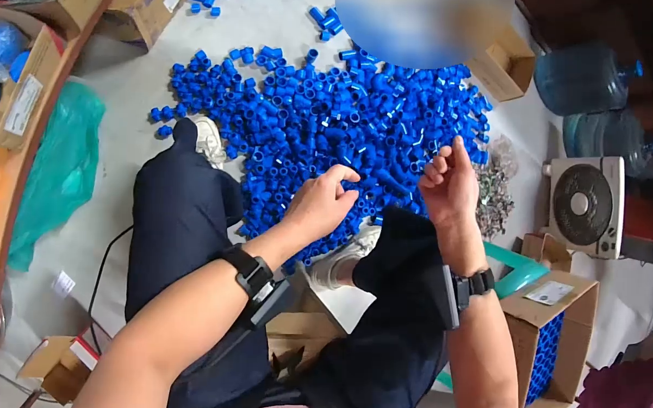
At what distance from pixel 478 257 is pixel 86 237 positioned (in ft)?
2.831

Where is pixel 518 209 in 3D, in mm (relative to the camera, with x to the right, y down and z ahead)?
(715, 6, 1092)

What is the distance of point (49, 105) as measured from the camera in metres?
0.401

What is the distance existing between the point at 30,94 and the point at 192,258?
38.8 centimetres

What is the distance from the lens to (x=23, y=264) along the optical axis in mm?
548

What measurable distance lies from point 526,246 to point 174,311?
1.198m

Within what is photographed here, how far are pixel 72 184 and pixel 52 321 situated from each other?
394mm

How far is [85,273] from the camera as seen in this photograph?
2.301 feet

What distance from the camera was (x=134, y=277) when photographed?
31.7cm

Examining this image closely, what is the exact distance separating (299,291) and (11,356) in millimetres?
930

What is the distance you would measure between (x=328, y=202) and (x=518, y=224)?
102.0 centimetres

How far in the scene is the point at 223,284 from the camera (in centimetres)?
30.4

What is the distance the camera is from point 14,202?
37.9 centimetres

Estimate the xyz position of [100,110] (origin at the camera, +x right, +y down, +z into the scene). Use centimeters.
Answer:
(-54.6, -24.7, 66.6)

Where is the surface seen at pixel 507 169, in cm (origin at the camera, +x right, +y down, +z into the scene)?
(64.7, -13.0, 105.8)

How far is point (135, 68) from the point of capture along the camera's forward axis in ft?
2.334

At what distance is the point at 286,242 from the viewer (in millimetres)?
358

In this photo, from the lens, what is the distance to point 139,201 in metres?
0.336
